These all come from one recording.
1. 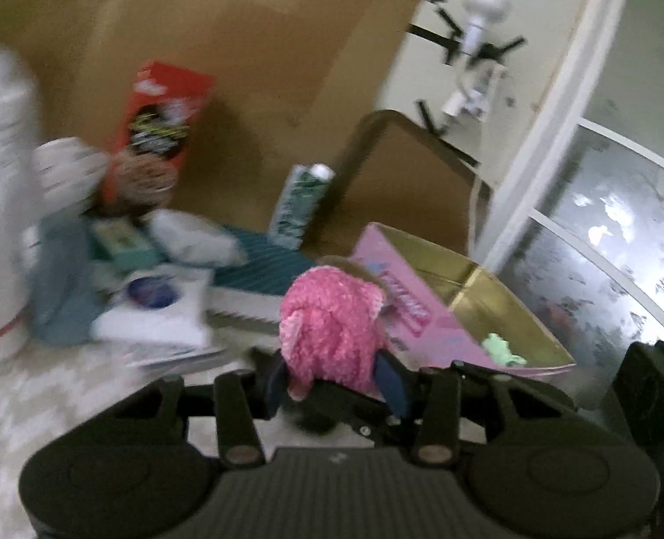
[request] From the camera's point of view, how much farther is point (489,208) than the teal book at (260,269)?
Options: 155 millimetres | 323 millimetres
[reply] 323 millimetres
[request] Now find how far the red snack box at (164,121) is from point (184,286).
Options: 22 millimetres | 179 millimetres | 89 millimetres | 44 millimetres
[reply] 179 millimetres
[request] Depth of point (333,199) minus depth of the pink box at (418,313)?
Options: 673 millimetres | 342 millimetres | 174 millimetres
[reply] 174 millimetres
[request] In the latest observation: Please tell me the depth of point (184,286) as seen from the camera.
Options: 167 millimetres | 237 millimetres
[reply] 237 millimetres
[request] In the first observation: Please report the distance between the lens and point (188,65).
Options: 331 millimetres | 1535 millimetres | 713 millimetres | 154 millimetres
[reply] 331 millimetres
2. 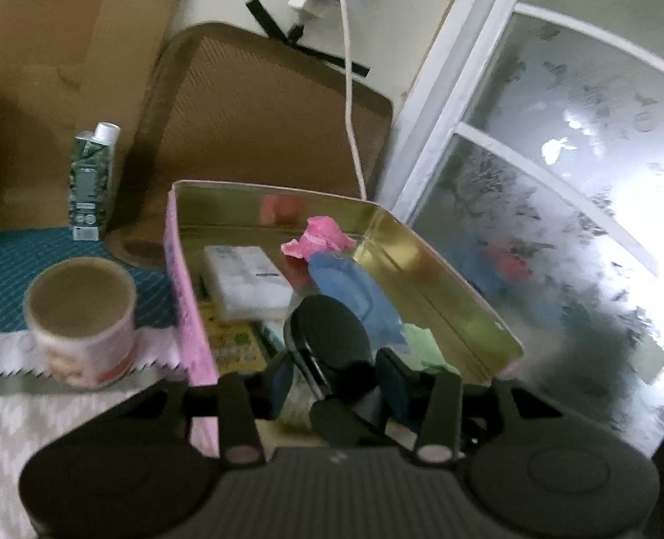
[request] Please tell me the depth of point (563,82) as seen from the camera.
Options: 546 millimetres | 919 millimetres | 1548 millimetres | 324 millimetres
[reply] 324 millimetres
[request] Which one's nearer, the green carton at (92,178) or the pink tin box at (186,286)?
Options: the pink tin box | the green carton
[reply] the pink tin box
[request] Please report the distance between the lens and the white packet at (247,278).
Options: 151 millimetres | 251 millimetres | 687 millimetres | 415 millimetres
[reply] 251 millimetres
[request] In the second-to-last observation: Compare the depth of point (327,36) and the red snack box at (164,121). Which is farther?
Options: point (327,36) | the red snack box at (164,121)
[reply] point (327,36)
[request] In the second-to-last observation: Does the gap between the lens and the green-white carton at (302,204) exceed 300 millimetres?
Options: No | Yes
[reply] Yes
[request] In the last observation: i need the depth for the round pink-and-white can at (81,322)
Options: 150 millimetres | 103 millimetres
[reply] 150 millimetres
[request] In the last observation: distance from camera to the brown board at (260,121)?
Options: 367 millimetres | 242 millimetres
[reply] 367 millimetres
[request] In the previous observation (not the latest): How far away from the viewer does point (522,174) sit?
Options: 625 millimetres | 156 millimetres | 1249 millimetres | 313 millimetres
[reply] 625 millimetres
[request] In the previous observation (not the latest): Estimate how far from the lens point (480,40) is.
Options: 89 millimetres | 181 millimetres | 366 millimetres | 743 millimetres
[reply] 366 millimetres
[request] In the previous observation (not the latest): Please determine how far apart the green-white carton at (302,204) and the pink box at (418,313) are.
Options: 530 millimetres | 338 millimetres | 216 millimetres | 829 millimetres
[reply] 216 millimetres
